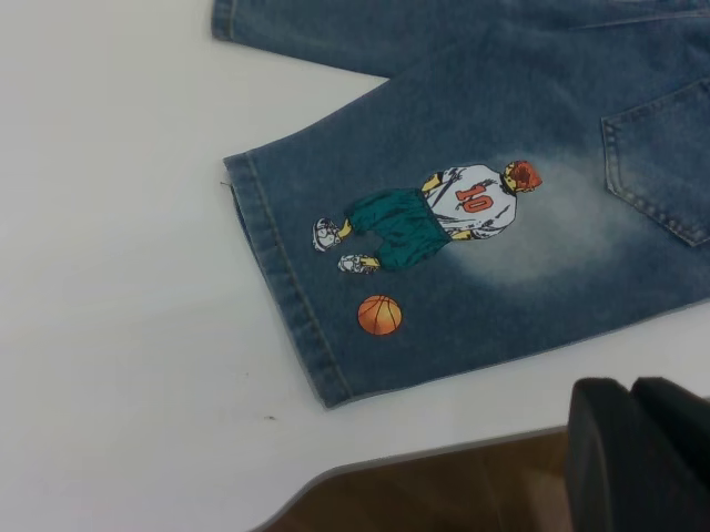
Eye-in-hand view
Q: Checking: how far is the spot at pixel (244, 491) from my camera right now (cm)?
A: 37.1
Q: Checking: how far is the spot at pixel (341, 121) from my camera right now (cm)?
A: 45.7
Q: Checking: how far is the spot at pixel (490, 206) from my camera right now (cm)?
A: 43.1
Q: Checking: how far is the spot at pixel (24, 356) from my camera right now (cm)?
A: 39.6
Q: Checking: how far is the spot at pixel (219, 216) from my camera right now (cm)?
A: 43.2
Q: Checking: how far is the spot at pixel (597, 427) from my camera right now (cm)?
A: 10.6
